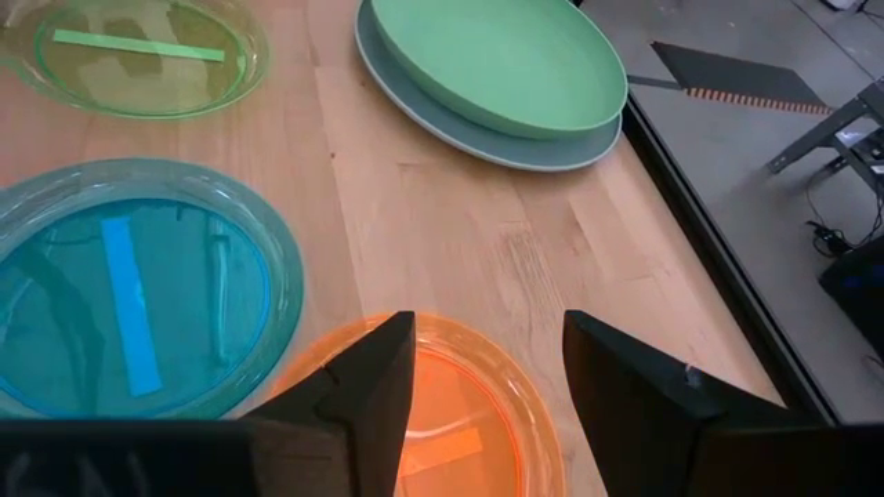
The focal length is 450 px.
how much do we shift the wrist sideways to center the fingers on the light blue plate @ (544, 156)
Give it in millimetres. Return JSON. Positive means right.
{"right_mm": 70}
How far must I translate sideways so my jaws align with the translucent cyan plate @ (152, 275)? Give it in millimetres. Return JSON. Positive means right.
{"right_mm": -161}
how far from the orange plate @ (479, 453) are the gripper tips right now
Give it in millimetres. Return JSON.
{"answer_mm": 156}
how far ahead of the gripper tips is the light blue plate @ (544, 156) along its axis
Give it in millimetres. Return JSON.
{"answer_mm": 268}
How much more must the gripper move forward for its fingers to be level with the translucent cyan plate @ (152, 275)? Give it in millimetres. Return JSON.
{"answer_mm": 115}
